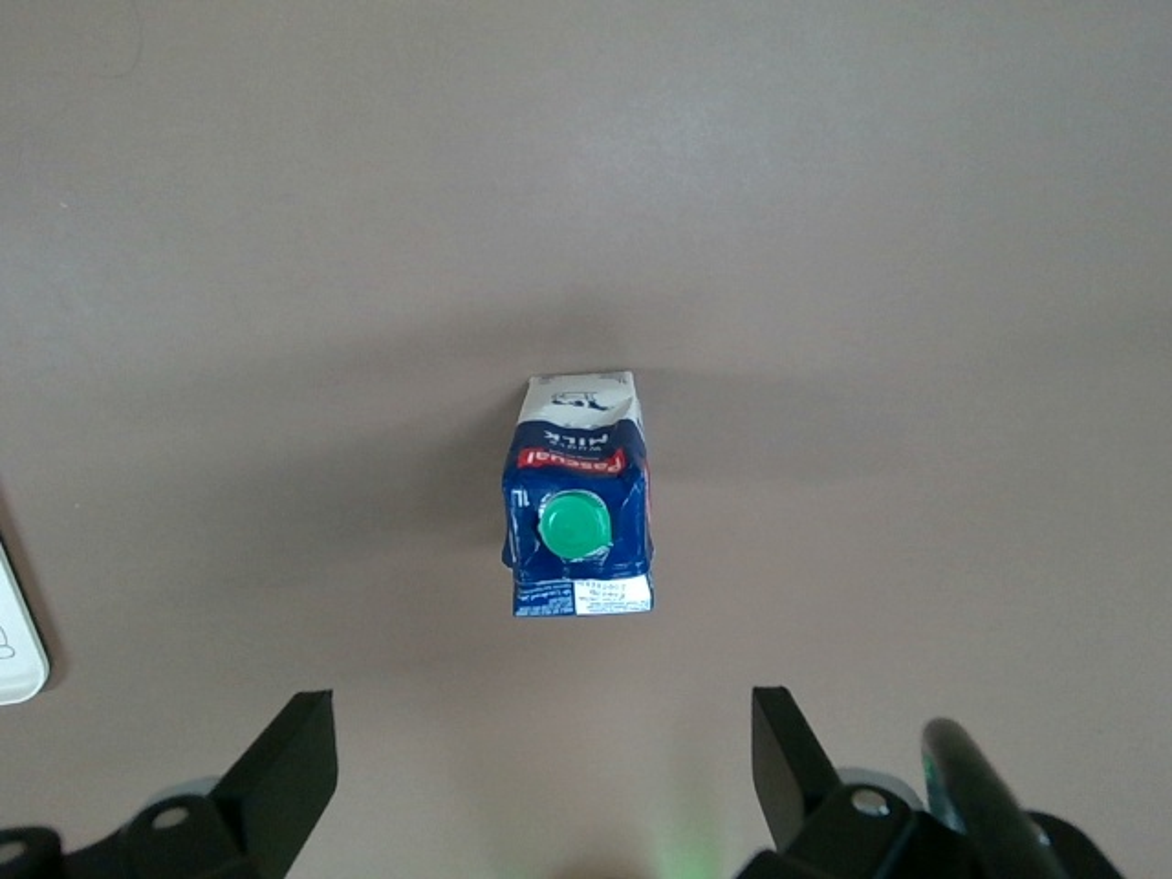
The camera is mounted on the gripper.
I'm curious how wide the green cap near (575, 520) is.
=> Approx. 3.3 cm.
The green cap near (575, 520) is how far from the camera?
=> Approx. 32.9 cm.
